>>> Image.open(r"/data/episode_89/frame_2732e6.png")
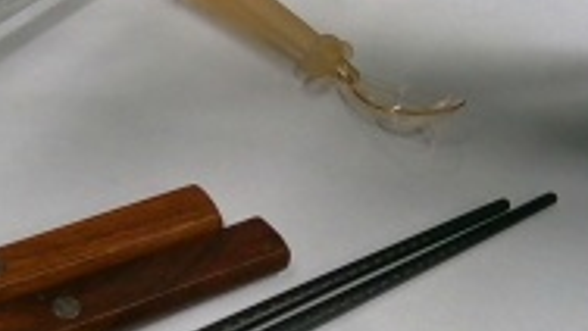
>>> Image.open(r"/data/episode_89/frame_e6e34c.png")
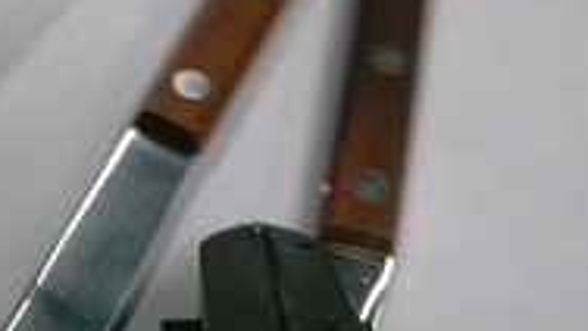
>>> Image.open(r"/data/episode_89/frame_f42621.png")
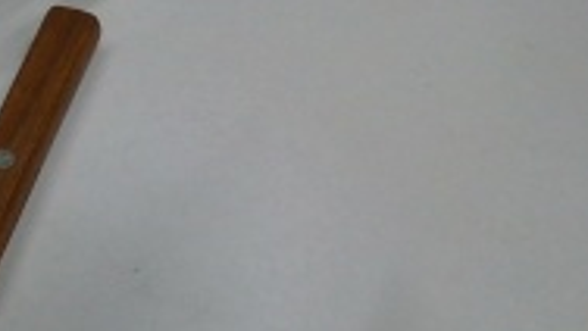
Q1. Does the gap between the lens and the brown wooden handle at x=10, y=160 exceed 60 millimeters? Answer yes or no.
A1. yes

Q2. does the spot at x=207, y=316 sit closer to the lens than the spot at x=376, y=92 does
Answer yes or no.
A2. yes

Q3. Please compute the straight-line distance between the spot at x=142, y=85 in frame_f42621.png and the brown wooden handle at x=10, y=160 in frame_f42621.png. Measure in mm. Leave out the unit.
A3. 52

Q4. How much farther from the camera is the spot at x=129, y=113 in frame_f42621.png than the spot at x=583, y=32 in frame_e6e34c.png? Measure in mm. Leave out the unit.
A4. 31

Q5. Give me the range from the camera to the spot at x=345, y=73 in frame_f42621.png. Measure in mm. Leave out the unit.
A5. 218

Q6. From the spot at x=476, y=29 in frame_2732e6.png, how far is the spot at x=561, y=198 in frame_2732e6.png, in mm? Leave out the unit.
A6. 113

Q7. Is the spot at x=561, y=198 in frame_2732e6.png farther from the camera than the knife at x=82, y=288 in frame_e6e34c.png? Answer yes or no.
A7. yes

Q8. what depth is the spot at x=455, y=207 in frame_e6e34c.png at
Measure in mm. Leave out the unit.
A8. 128

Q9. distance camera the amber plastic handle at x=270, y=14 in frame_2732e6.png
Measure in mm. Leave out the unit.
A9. 270

